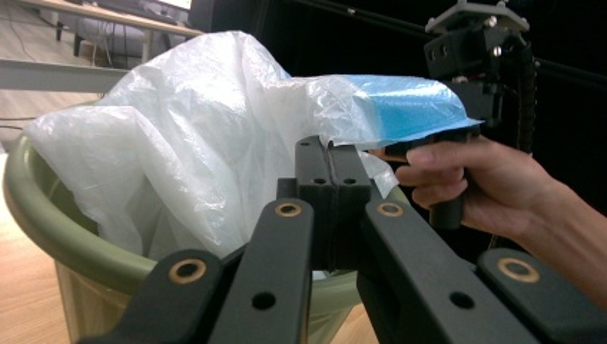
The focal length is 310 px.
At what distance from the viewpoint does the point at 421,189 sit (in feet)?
0.87

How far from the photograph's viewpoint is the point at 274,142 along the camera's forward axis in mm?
161

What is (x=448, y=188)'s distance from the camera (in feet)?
0.82

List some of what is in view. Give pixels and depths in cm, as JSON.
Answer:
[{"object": "bin", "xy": [43, 215], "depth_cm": 10.6}]

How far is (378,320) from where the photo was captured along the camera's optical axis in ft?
0.25

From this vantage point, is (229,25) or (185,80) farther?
(229,25)

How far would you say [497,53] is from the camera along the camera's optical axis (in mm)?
219

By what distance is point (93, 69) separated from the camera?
5.585 feet

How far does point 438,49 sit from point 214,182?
208 mm

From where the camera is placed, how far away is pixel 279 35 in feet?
5.15

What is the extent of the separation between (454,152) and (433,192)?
4.3cm

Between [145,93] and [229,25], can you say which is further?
[229,25]

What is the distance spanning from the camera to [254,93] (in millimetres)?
167

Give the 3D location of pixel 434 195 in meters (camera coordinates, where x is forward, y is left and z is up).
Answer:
(0.258, -0.109, -0.020)

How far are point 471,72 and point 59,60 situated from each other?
11.896 ft

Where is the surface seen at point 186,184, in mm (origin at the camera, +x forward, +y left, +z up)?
(148, 56, -6)

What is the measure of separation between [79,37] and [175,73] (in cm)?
416.1

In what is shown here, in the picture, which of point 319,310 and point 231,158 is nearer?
point 319,310
